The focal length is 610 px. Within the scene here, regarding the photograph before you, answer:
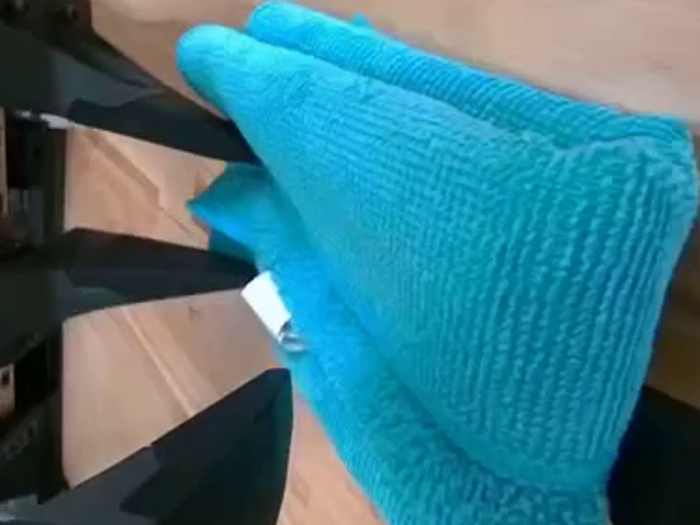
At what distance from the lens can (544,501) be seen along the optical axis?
0.085 m

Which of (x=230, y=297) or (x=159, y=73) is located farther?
(x=159, y=73)

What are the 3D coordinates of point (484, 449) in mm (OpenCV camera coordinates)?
(20, 28, 88)

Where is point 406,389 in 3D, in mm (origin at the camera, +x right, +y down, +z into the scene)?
(10, 22, 103)

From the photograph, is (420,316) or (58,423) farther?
(58,423)

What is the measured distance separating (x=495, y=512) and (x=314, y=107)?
0.252 feet

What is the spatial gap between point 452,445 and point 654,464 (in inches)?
1.16

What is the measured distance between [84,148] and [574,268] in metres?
0.345

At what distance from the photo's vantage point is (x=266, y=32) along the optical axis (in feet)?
0.517

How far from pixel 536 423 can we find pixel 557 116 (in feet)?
0.169

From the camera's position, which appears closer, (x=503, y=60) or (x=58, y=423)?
(x=503, y=60)

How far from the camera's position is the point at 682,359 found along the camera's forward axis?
92 millimetres

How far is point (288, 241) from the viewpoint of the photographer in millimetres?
150

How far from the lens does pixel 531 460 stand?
0.084 meters

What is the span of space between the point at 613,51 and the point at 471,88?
0.085 ft

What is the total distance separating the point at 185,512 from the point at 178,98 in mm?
128

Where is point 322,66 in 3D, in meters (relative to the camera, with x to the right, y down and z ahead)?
(-0.005, -0.038, 0.121)

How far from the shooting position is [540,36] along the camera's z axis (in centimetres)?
11.0

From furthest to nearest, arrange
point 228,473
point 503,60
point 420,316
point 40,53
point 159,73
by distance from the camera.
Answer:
point 159,73, point 40,53, point 503,60, point 420,316, point 228,473

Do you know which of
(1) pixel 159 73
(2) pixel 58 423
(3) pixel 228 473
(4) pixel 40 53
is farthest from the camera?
(2) pixel 58 423

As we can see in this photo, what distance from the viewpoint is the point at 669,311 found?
9.3cm

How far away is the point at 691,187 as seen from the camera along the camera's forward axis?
72mm

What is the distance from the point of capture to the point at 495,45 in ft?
0.387
